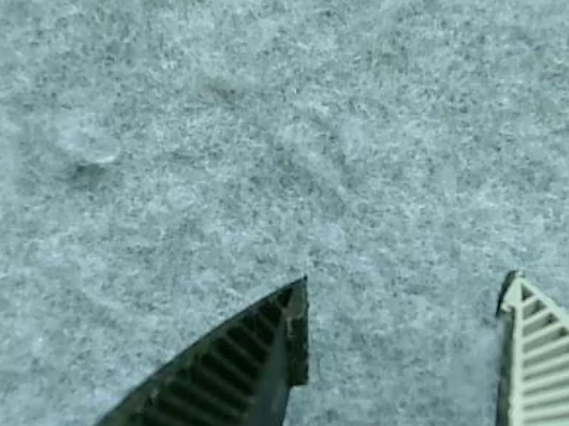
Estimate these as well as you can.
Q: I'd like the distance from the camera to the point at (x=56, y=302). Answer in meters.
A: 0.144 metres
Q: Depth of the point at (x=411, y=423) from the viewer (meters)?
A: 0.135 metres
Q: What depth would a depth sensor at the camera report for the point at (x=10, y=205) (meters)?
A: 0.146 metres
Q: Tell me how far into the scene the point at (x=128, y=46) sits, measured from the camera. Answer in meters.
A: 0.144 metres
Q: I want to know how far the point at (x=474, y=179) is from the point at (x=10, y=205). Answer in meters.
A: 0.098 metres
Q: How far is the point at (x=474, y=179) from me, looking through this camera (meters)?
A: 0.135 metres
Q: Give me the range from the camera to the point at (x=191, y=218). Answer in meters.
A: 0.141 metres
